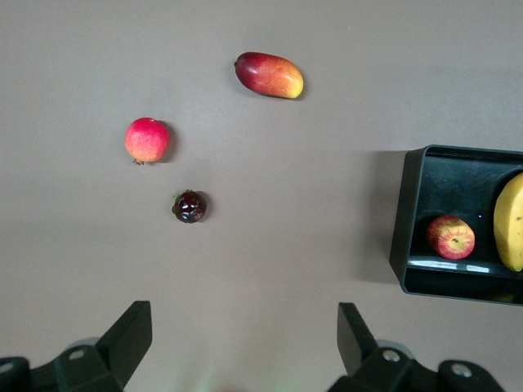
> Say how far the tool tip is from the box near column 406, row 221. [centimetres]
43.5 cm
